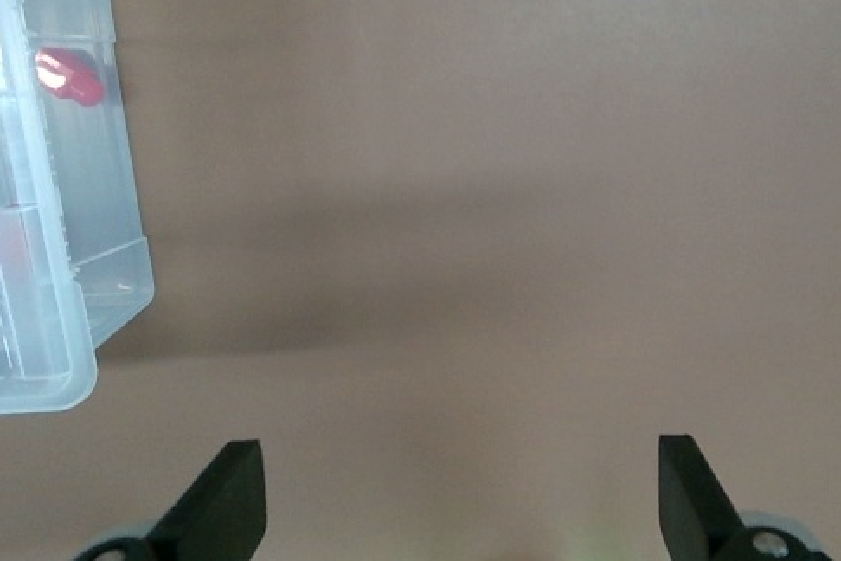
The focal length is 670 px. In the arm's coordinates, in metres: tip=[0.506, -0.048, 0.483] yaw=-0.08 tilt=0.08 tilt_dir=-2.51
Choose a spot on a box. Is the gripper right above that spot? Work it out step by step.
Box: pixel (52, 307)
Spot straight below the gripper: (520, 182)
Error right in the image ≈ -0.334 m
Error up in the image ≈ -0.063 m
Image right, in the arm's axes = (cos(yaw), sin(yaw)) = (cos(-0.08), sin(-0.08)) = (0.997, -0.080)
Image up, in the arm's axes = (-sin(yaw), cos(yaw)) = (0.080, 0.997)
Move = error right × image right + error up × image up = -0.334 × (0.997, -0.080) + (-0.063) × (0.080, 0.997) = (-0.338, -0.036) m
Goal = tip + move = (0.506, -0.048) + (-0.338, -0.036) = (0.168, -0.084) m
Length of the move = √((-0.338)² + (-0.036)²) = 0.340 m
Lined up (within 0.02 m)? 0.340 ≥ 0.02, so no
